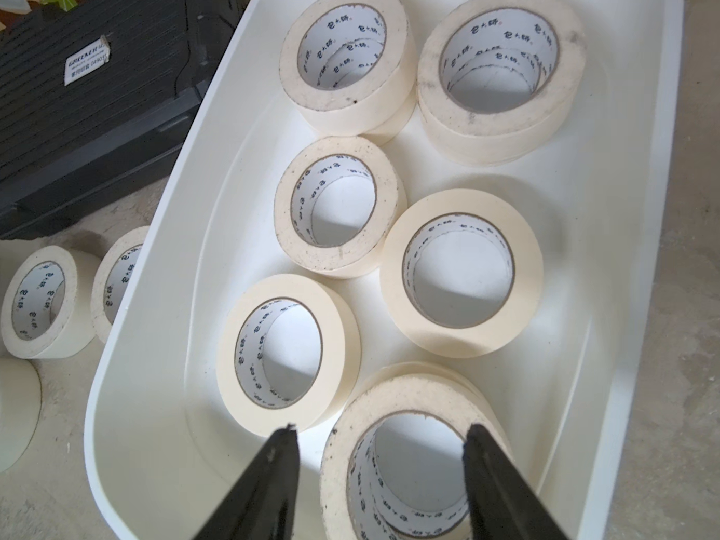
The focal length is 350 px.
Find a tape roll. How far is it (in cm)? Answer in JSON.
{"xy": [504, 51], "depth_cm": 30.7}
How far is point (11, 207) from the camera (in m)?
0.381
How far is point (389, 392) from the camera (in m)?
0.211
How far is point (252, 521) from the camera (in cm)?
6.5
